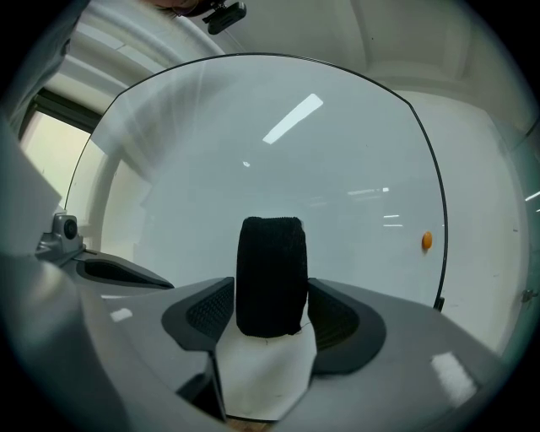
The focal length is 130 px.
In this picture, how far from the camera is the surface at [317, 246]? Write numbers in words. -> fourteen centimetres
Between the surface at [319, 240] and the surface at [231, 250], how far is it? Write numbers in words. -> ten centimetres
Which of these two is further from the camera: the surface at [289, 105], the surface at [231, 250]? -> the surface at [289, 105]
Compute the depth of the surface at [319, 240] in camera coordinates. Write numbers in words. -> fourteen centimetres
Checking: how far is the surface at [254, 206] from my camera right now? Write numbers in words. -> fifteen centimetres
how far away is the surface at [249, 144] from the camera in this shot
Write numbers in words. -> sixteen centimetres
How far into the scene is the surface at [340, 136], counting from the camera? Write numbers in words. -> seventeen centimetres
